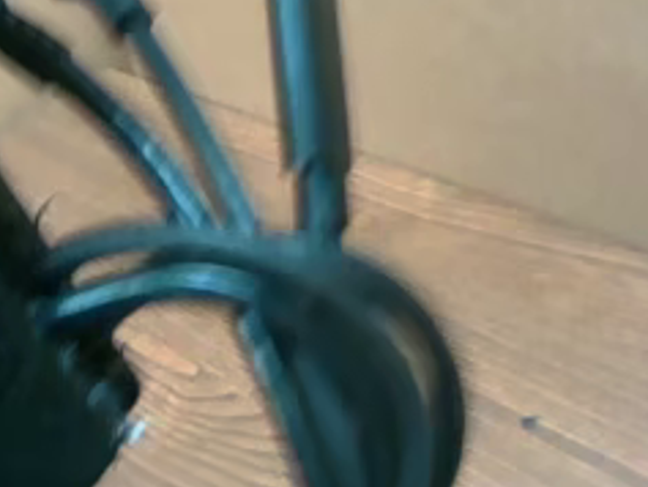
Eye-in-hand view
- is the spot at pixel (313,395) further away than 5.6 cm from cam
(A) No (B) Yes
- B
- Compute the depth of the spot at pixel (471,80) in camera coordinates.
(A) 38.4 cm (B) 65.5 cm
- B
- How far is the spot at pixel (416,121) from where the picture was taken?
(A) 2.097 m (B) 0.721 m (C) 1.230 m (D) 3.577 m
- B
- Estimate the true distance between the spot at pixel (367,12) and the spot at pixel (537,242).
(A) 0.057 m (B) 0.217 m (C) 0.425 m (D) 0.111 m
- B
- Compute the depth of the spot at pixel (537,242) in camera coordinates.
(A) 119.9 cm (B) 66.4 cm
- B
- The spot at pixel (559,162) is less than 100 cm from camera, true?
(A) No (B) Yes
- B
